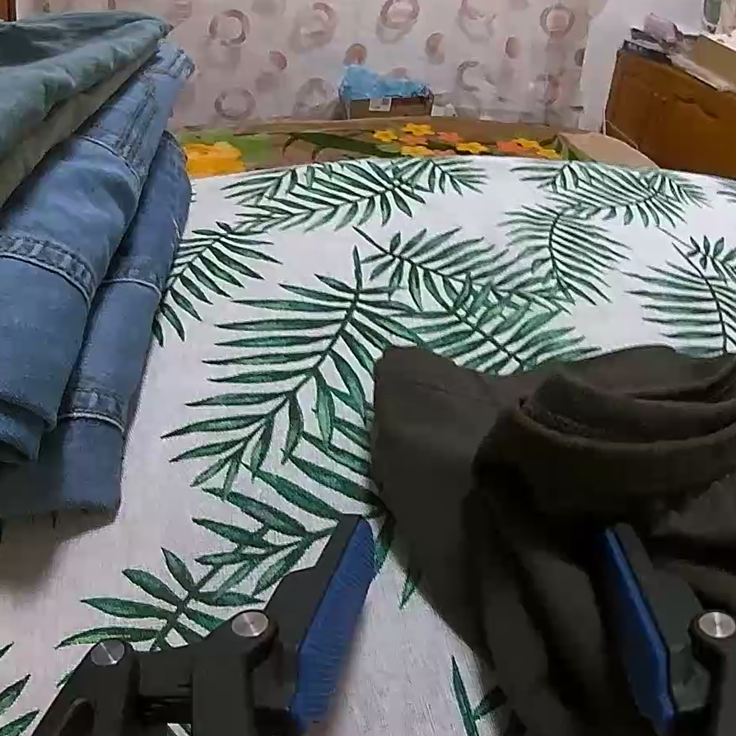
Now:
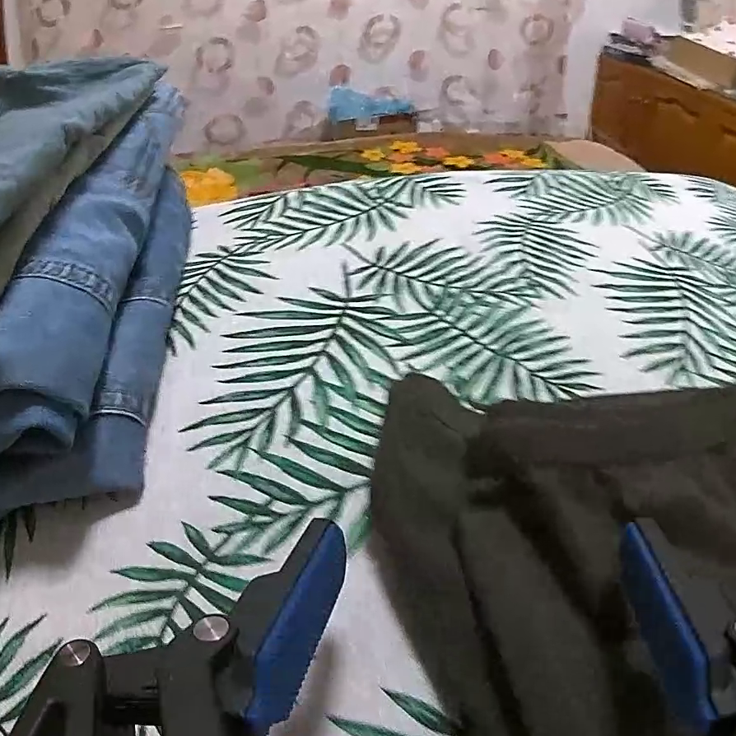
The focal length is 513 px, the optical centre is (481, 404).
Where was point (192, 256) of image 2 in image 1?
[187, 232]
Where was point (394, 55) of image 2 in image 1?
[411, 37]
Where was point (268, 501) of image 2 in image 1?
[261, 530]
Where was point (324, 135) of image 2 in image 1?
[336, 113]
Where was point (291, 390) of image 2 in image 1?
[290, 395]
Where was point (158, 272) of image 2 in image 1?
[148, 250]
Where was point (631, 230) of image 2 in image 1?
[663, 233]
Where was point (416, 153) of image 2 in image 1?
[429, 137]
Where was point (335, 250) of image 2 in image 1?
[346, 234]
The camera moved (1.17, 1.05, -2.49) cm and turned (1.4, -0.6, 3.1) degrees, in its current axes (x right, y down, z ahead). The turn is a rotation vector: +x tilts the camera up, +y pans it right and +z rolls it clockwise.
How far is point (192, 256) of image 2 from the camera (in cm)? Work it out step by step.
Match in image 1: (187, 232)
Lens distortion: too large to triangulate
Depth ~ 26.6 cm
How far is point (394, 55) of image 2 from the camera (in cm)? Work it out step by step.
Match in image 1: (411, 37)
Lens distortion: too large to triangulate
Depth ~ 158.8 cm
